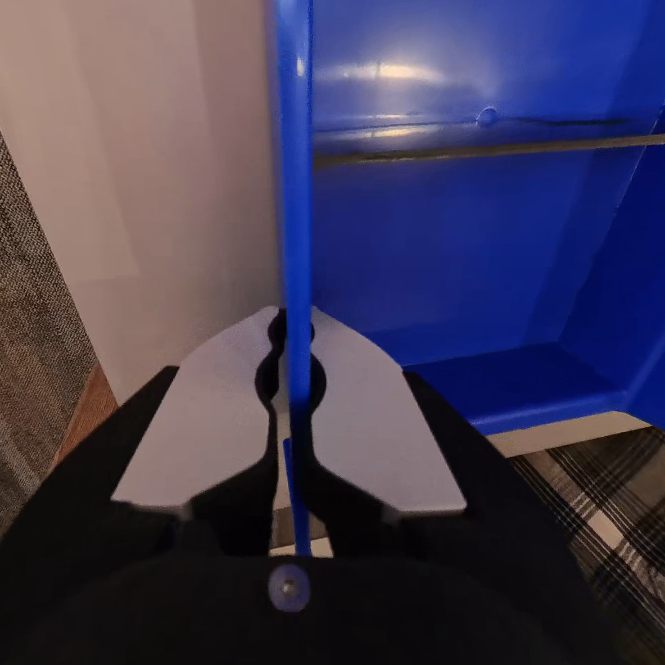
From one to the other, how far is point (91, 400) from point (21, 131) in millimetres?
500

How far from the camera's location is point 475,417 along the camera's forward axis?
20.7 cm

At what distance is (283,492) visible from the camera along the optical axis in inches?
10.52

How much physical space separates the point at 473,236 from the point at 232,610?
194 mm

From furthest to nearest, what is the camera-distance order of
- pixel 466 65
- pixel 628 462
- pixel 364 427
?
pixel 628 462 > pixel 466 65 > pixel 364 427

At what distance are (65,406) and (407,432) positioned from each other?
1.25 meters

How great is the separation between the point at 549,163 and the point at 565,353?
11.9 cm

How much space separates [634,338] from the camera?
21.6 cm

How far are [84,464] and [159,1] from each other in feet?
0.46

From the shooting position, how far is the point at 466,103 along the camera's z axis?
0.16m

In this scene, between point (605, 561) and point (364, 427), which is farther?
point (605, 561)

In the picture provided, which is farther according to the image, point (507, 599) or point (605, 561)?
point (605, 561)

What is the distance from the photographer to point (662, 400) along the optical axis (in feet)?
0.69

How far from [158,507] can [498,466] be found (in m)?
0.07

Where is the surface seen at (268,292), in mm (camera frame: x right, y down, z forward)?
(-33, -20, 178)

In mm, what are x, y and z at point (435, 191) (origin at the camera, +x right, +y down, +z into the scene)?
(47, -66, 178)

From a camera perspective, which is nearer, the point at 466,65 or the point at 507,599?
the point at 507,599

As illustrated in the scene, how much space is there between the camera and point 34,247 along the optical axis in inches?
30.18

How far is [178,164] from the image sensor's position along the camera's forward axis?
0.14 metres

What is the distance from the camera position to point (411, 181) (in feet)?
0.56

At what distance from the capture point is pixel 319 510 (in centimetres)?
7.4

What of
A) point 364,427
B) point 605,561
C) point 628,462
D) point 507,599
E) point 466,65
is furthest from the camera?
point 628,462

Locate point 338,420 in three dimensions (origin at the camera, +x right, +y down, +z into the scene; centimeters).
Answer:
(0.1, 2.0, 8.0)
